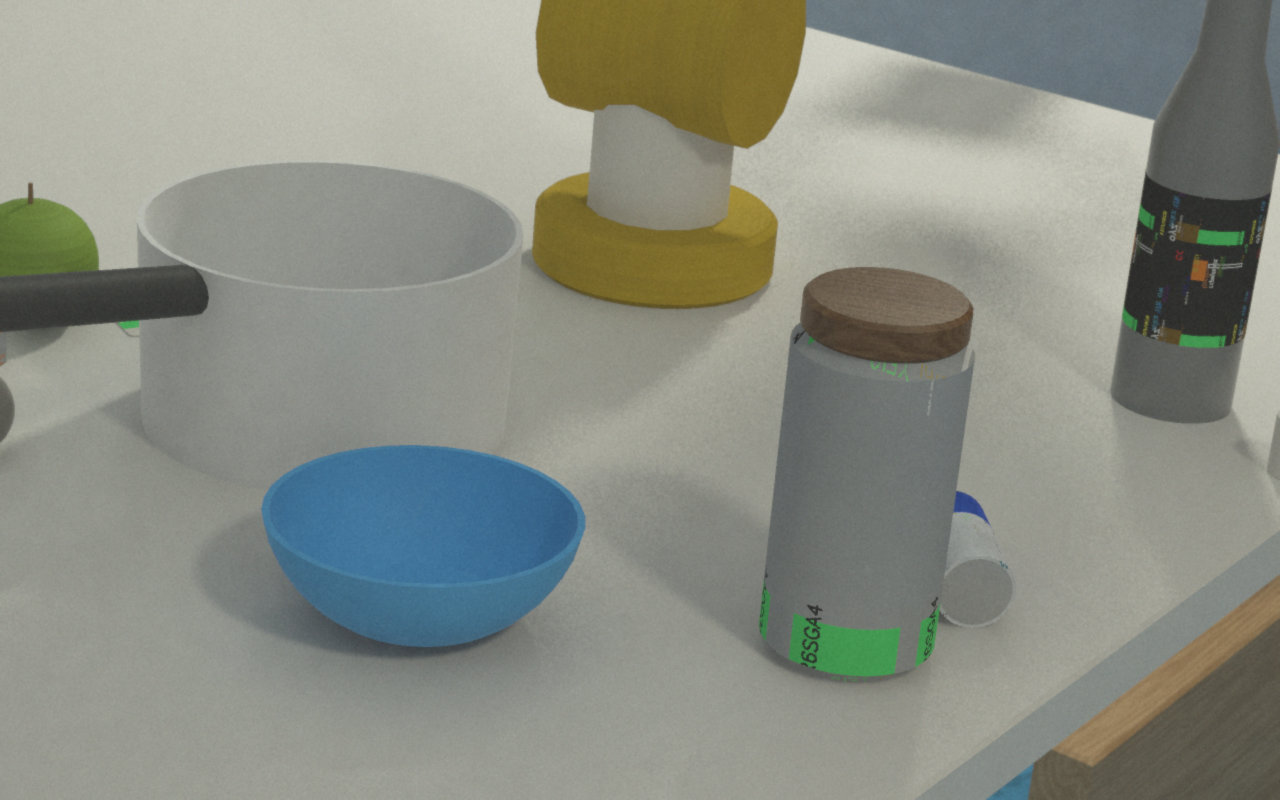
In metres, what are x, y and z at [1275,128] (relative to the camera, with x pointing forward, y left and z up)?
(1.251, -0.299, 0.128)

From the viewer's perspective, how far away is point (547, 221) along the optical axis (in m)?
1.39

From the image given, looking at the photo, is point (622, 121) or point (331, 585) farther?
point (622, 121)

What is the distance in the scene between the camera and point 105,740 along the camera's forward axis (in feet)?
3.10

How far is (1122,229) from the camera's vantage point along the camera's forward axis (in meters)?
1.55

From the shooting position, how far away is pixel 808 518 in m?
1.00

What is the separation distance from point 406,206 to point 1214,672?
138.2 cm

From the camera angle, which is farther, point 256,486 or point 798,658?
point 256,486

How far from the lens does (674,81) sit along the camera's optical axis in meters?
1.33

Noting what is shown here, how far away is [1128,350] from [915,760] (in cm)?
38.1

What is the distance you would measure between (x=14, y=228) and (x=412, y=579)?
317 millimetres

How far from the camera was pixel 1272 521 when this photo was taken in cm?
119.5

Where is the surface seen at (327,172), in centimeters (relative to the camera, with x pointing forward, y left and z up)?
(125.5, 14.7, 10.7)

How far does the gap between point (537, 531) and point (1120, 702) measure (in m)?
1.38

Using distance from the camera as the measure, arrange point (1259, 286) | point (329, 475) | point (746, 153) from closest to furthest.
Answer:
point (329, 475), point (1259, 286), point (746, 153)

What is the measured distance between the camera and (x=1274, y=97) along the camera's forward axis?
4.92 m

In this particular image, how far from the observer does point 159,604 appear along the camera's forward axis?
104.0 cm
